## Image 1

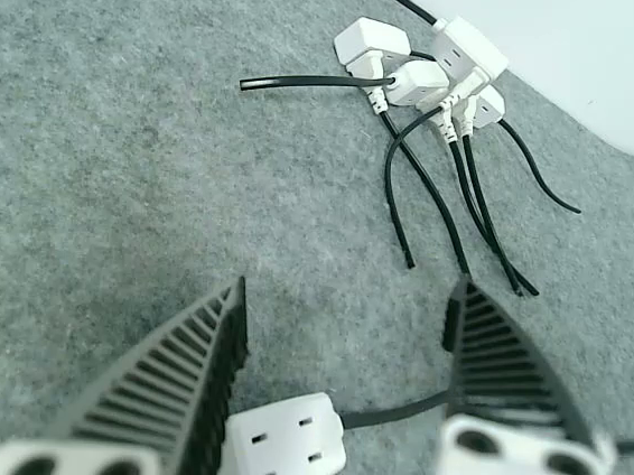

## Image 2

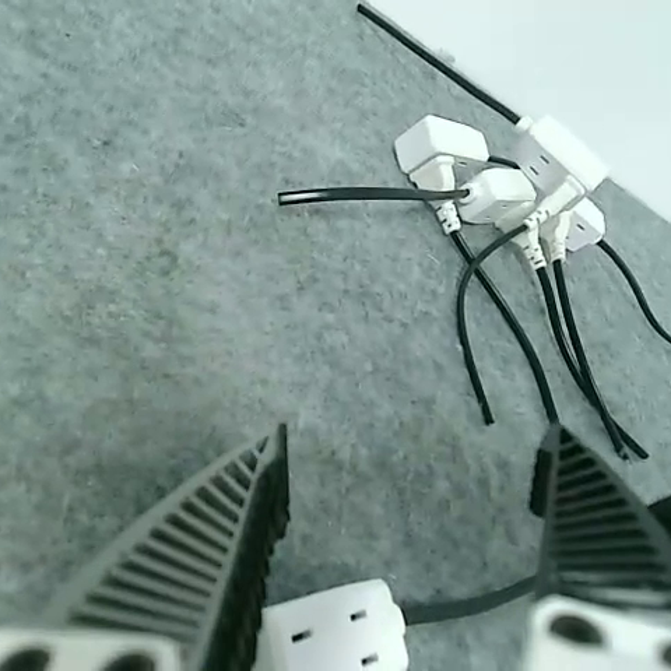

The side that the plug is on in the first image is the right.
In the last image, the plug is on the right.
